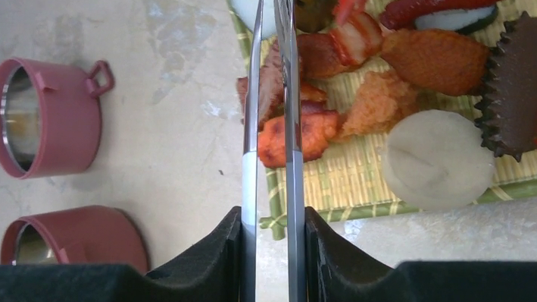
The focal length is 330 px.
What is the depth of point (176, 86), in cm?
33.7
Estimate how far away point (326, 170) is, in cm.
24.7
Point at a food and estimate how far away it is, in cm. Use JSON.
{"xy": [438, 166], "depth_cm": 17.5}
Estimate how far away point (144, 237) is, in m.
0.38
